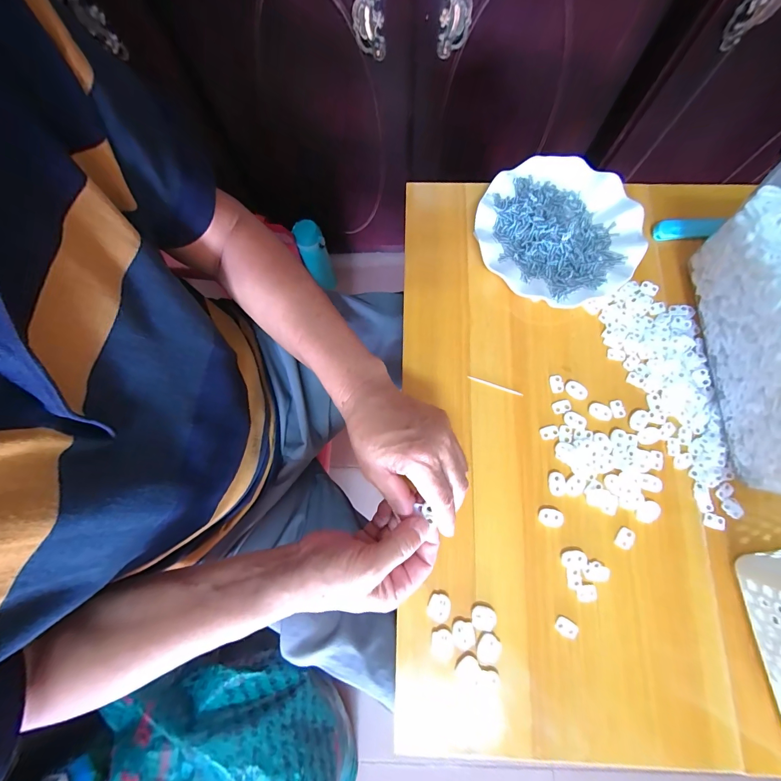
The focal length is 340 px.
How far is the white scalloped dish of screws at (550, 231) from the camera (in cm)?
39.9
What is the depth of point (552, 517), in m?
0.336
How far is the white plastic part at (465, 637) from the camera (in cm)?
31.6
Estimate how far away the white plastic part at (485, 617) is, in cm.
32.0
